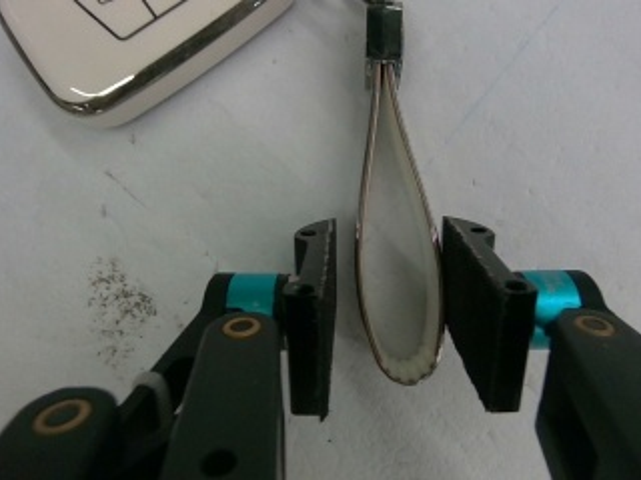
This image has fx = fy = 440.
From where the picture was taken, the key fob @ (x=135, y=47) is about 103 mm away.
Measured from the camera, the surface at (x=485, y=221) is 113 mm away.
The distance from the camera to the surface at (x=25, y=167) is 120 mm.
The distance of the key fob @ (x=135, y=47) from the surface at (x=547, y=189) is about 109 mm.
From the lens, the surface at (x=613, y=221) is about 111 mm away.
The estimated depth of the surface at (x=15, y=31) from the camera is 104 mm.
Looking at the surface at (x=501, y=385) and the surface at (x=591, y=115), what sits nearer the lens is the surface at (x=501, y=385).
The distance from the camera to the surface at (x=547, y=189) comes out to 112 mm.
